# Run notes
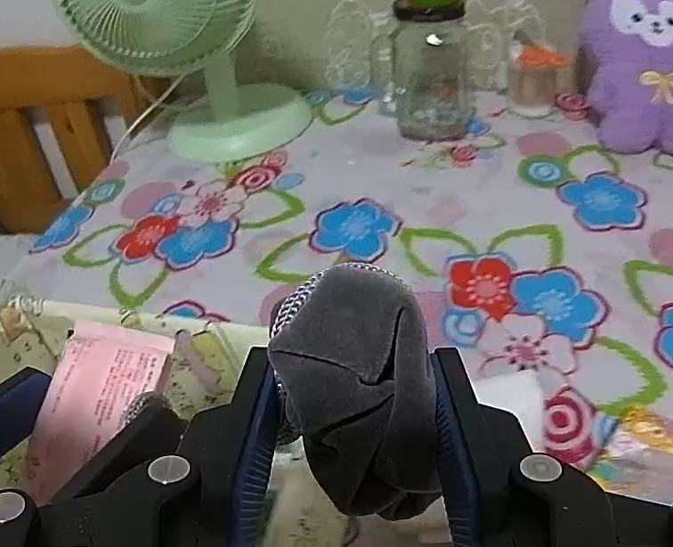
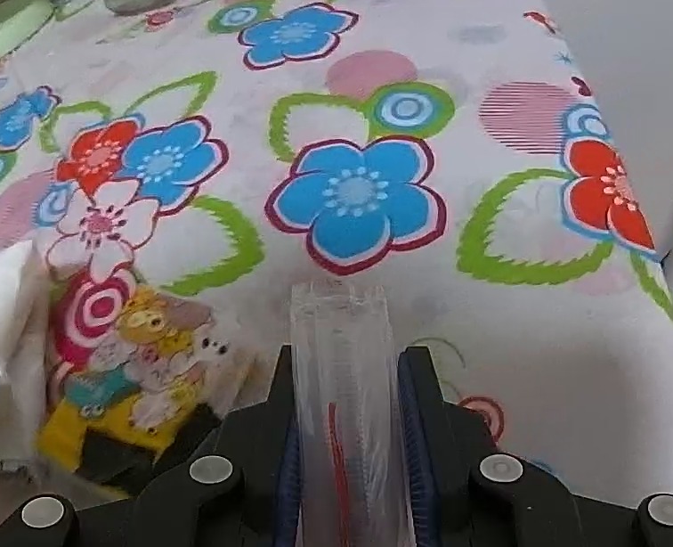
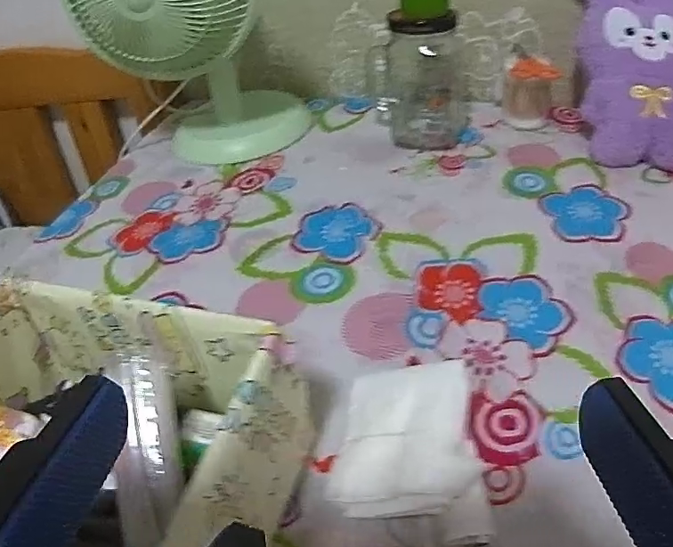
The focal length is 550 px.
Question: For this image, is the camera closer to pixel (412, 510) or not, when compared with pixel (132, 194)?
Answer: Yes

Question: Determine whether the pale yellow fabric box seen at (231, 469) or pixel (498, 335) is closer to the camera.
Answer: Closer: the pale yellow fabric box seen at (231, 469)

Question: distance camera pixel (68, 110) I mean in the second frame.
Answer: I'd say 34.6cm.

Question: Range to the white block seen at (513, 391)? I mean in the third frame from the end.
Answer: Approximately 26.8cm.

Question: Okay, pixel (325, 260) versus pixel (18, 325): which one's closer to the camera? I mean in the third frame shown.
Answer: Pixel (18, 325) sits closer.

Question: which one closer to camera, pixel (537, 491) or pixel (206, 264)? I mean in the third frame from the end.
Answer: It's pixel (537, 491).

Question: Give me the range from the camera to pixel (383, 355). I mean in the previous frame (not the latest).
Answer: The depth is 10.4cm.

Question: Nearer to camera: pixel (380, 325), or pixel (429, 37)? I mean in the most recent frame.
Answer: Pixel (380, 325), it seems.

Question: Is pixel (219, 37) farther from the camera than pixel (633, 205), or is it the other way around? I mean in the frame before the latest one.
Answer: Pixel (219, 37), it's more distant.

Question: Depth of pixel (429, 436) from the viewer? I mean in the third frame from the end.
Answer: 10.1cm or so.

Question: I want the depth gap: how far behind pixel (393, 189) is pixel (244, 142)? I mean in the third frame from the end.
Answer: Pixel (244, 142) is farther by 8.0cm.

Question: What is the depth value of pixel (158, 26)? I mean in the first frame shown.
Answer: Somewhere near 43.4cm.

